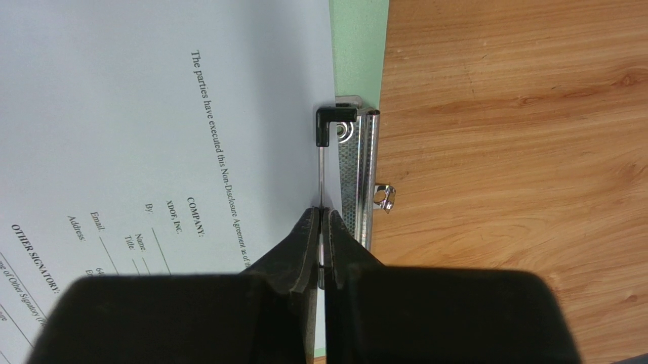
the sheet located at (153, 114) depth from viewpoint: 12.3 centimetres.
more distant: the green board located at (357, 46) or point (521, 148): Point (521, 148).
farther of point (509, 194) and point (142, 93): Point (509, 194).
lens-to-point (488, 230) distance: 18.5 centimetres.
point (149, 195) distance from viewpoint: 13.7 centimetres.
point (299, 350) vs point (489, 237) closest: Point (299, 350).
